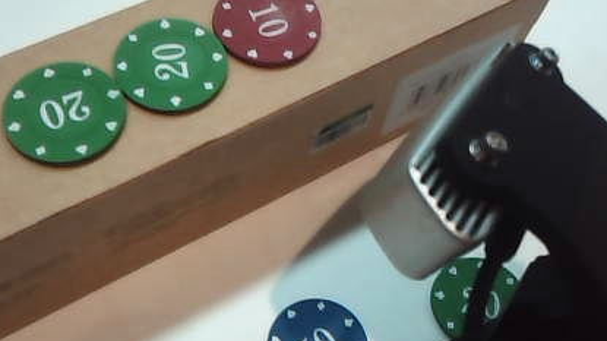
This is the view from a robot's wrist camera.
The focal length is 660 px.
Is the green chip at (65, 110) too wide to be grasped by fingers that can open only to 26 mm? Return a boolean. true
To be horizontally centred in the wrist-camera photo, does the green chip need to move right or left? right
